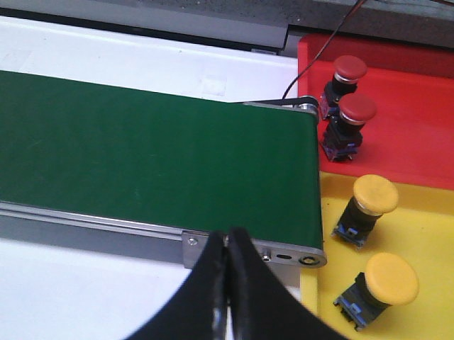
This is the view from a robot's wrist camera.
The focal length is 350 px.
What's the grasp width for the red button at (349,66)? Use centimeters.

3.4 cm

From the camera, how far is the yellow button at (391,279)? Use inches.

9.6 in

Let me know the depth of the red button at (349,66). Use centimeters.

39.4 cm

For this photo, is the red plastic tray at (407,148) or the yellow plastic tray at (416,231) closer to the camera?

the yellow plastic tray

